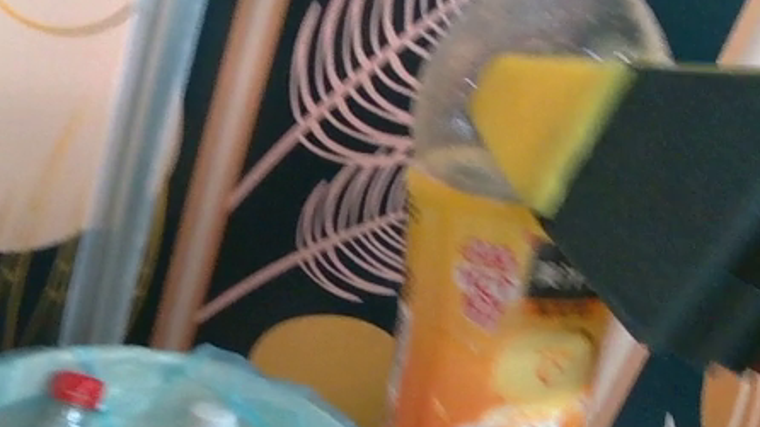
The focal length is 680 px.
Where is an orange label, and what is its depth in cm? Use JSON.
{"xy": [501, 325], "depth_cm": 18.3}
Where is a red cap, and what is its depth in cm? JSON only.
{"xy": [72, 388], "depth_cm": 39.1}
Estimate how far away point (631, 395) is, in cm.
47.0
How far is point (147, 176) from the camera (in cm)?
61.4
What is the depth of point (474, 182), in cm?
17.5
